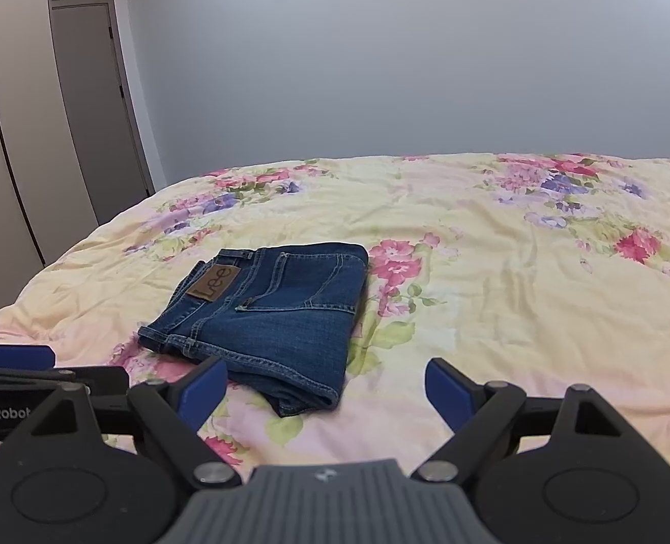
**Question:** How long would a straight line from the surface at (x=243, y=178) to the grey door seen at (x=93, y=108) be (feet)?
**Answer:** about 6.7 feet

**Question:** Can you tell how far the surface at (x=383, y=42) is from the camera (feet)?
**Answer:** about 6.1 feet

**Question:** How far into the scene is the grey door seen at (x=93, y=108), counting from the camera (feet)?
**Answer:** about 7.2 feet

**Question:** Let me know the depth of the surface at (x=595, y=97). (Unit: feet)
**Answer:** about 5.0 feet

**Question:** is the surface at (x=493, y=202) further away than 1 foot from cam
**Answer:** yes

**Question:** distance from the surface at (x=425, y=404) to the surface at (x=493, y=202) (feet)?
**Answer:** about 1.6 feet

